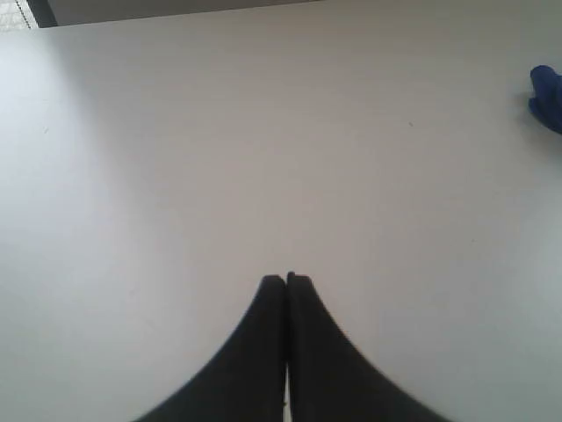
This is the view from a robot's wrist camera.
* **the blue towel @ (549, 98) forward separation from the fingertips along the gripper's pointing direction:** 28.5 centimeters.
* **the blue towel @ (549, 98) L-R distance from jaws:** Right 23.4 centimeters.
